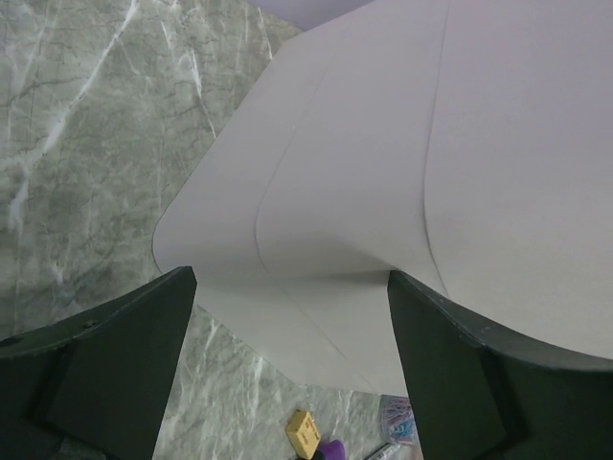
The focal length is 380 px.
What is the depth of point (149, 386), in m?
0.109
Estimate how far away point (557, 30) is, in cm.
15.6
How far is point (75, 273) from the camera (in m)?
0.177
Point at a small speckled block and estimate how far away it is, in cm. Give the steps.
Location: (303, 433)
Endpoints: (290, 440), (316, 429)
Apparent size = sqrt((316 - 290)^2 + (440 - 429)^2) = 28 px
Real size ≈ 2.4 cm
Depth = focal length * real size / apparent size = 380 * 2.4 / 28 = 32.6 cm
